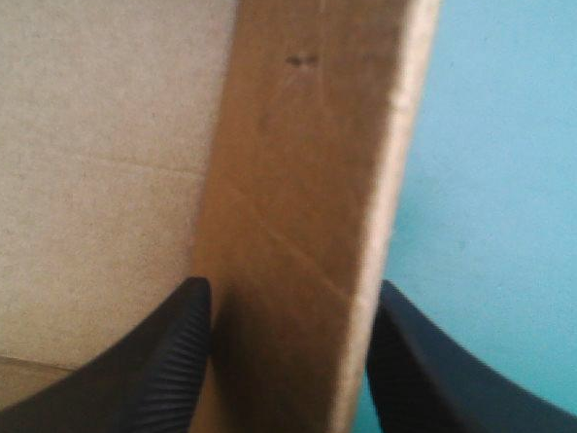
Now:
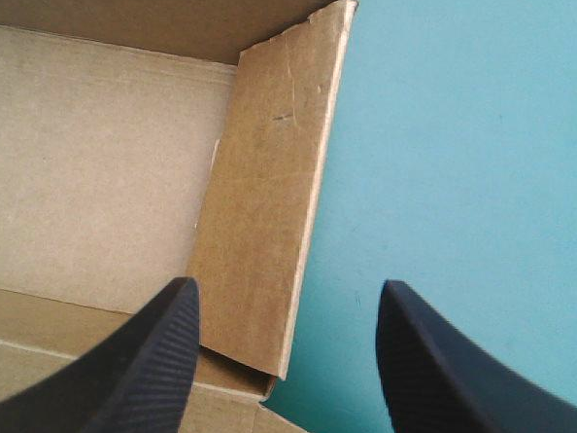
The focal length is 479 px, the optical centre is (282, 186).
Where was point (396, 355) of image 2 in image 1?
on the gripper
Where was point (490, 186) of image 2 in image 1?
out of view
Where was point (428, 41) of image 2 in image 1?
out of view
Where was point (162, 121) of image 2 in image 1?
[13, 7]
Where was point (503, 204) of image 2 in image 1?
out of view
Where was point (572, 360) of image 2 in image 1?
out of view
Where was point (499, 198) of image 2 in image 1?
out of view
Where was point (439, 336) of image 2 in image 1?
on the gripper
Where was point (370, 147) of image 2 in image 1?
[444, 51]
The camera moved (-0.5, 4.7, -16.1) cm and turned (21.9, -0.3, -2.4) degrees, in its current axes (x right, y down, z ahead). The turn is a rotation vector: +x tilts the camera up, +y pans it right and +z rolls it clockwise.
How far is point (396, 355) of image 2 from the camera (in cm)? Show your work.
Same point in image 1: it moves with the camera, so can't triangulate
Depth ~ 10.4 cm
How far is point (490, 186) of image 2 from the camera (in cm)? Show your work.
Same point in image 1: out of view, so can't triangulate
Depth ~ 32.0 cm
